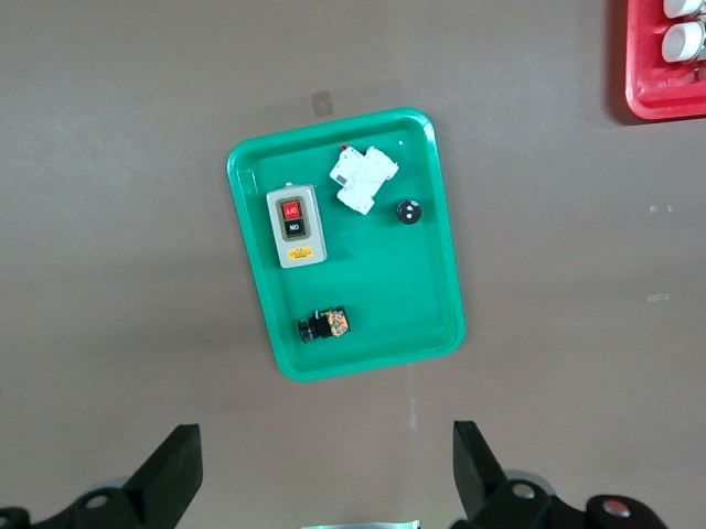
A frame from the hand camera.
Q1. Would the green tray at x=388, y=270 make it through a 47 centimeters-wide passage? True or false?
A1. true

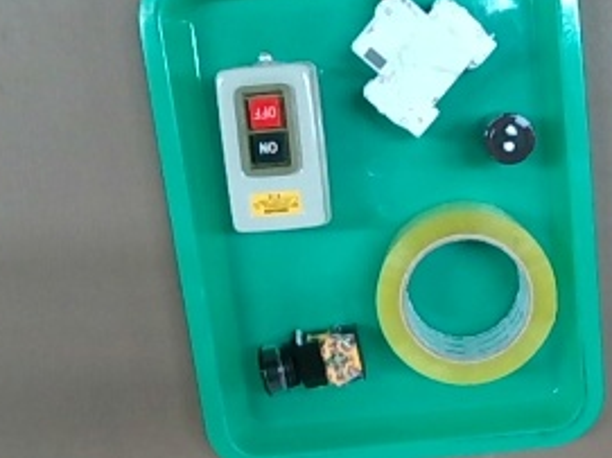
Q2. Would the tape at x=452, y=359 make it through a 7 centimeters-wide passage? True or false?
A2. false

